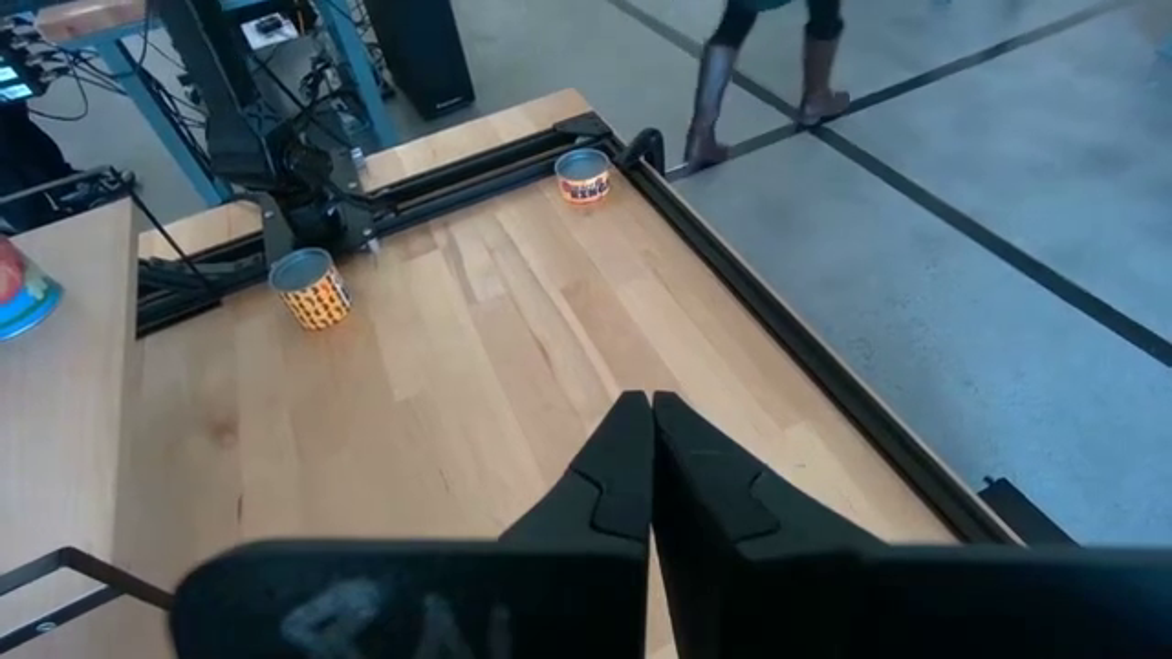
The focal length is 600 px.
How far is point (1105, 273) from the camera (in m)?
1.626
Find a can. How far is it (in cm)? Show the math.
Location: (306, 282)
Edge pixels: (290, 252), (330, 325)
Size in pixels = √((330 − 290)² + (325 − 252)²) = 83 px
Physical size ≈ 8.6 cm
Distance = focal length × physical size ÷ size in pixels = 600 × 8.6 ÷ 83 = 62.2 cm
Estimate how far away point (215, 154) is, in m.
0.594
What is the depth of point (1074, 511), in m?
1.211
